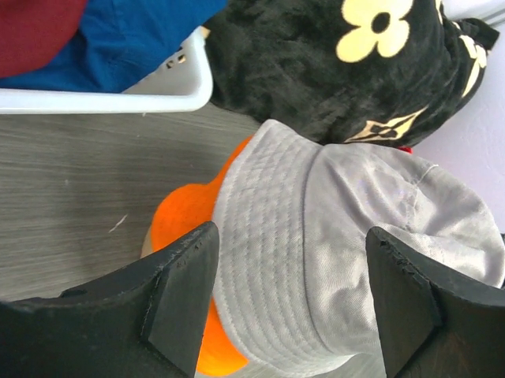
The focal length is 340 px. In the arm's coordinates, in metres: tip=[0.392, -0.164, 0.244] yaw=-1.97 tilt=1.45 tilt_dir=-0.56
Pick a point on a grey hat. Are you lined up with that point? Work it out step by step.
Grey hat: pixel (308, 193)
Going straight down, the gripper lands at: (68, 295)
Error right in the picture ≈ 0.047 m
Error up in the picture ≈ 0.047 m
Picture right, in the arm's axes = (cos(yaw), sin(yaw)) = (cos(-1.97), sin(-1.97)) = (-0.389, -0.921)
Picture up, in the arm's axes = (-sin(yaw), cos(yaw)) = (0.921, -0.389)
Move = error right · picture right + error up · picture up = 0.047 · (-0.389, -0.921) + 0.047 · (0.921, -0.389) = (0.025, -0.062) m
New position = tip + move = (0.392, -0.164) + (0.025, -0.062) = (0.417, -0.226) m
Distance to move = √(0.025² + (-0.062)²) = 0.067 m
Lined up (within 0.02 m)? 0.067 ≥ 0.02, so no
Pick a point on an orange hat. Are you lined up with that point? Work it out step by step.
Orange hat: pixel (185, 209)
Going straight down, the gripper lands at: (68, 295)
Error right in the picture ≈ 0.011 m
Error up in the picture ≈ 0.045 m
Picture right, in the arm's axes = (cos(yaw), sin(yaw)) = (cos(-1.97), sin(-1.97)) = (-0.389, -0.921)
Picture up, in the arm's axes = (-sin(yaw), cos(yaw)) = (0.921, -0.389)
Move = error right · picture right + error up · picture up = 0.011 · (-0.389, -0.921) + 0.045 · (0.921, -0.389) = (0.037, -0.028) m
New position = tip + move = (0.392, -0.164) + (0.037, -0.028) = (0.429, -0.192) m
Distance to move = √(0.037² + (-0.028)²) = 0.046 m
Lined up (within 0.02 m)? 0.046 ≥ 0.02, so no
